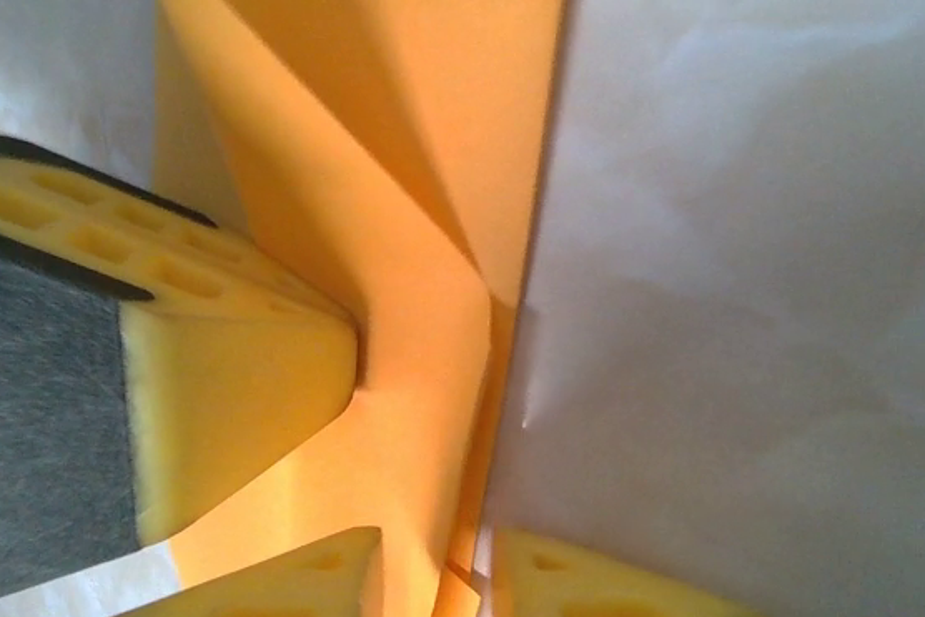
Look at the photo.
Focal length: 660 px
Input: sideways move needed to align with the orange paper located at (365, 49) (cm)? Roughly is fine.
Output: About 1 centimetre left, I think.
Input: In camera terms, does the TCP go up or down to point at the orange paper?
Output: Up, toward the orange paper.
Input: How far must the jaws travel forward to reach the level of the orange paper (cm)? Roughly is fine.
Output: Approx. 4 centimetres.
